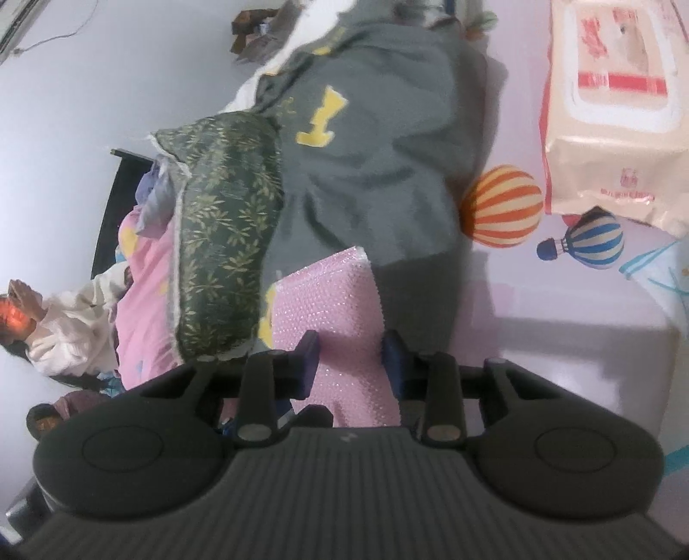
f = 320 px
- How far does the camera sit from the spot at (463, 300) in m?
= 0.214
- How far from the camera would you say the spot at (435, 111) is in m?
= 0.191
- In this image, which is closer: the spot at (516, 273) or the spot at (93, 286)?
= spot at (516, 273)
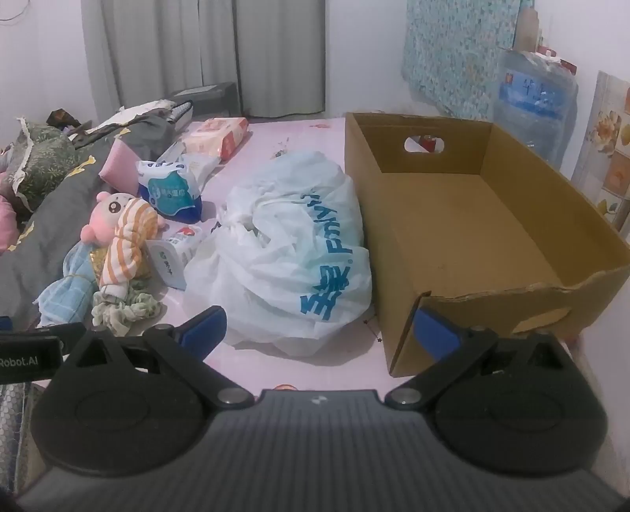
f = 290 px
- How far does the camera sit from the spot at (409, 146) in m?
= 0.470
- How far from the camera would you say the spot at (568, 225) is in m?
= 0.286
- In this image, which is closer: the spot at (334, 73) or the spot at (235, 362)?
= spot at (235, 362)
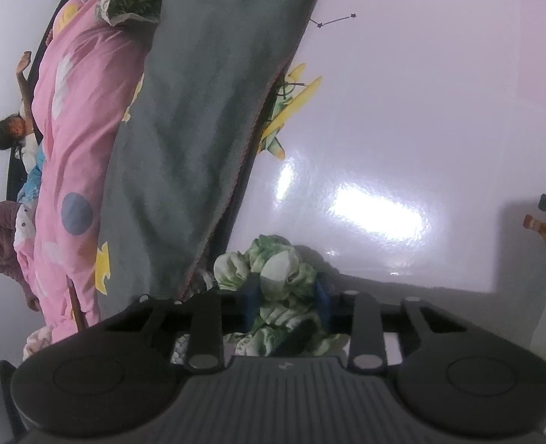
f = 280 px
- How far does the camera sit from the spot at (354, 437) in m?
= 0.035
- How far from the camera would you say the spot at (356, 158) is in m?
= 0.152
- In this image, which is closer: the spot at (238, 30) or the spot at (100, 212)?
= spot at (238, 30)
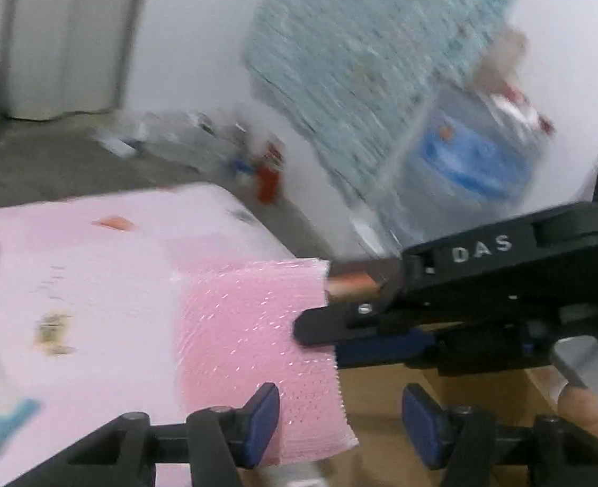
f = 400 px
- How far does the camera sit from the spot at (326, 157) in m?
= 1.380
- How far from the camera would you say the spot at (557, 426) is in m?
= 0.073
- In this image, which is closer: the spot at (331, 10) or the spot at (438, 98)?
= spot at (438, 98)
